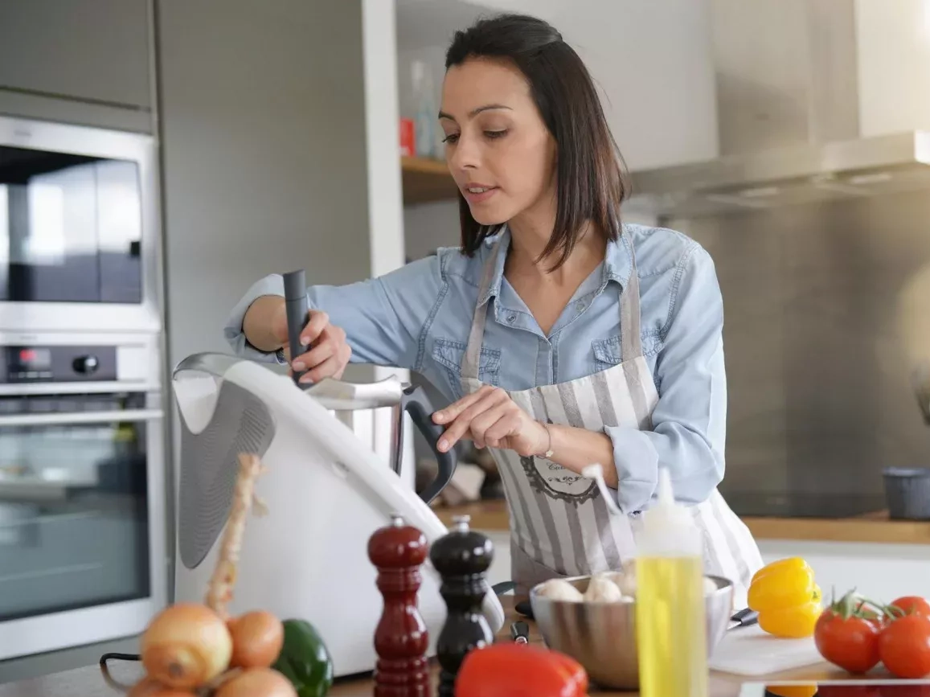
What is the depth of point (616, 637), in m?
0.98
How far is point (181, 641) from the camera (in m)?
0.81
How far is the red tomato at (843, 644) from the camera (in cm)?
103.3
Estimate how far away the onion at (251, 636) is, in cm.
84.4
